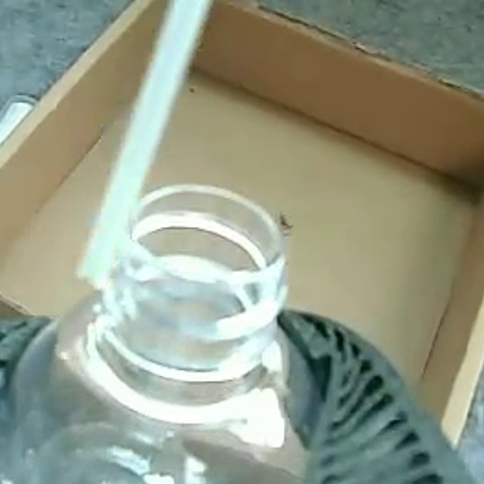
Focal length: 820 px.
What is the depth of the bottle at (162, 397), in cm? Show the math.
True size ≈ 3.8 cm
Opposite edges: (6, 397), (312, 397)
Apparent size = 312 - 6 = 306 px
Distance = focal length * true size / apparent size = 820 * 3.8 / 306 = 10.2 cm
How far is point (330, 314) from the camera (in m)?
0.276
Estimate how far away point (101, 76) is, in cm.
29.2
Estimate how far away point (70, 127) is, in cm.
28.4
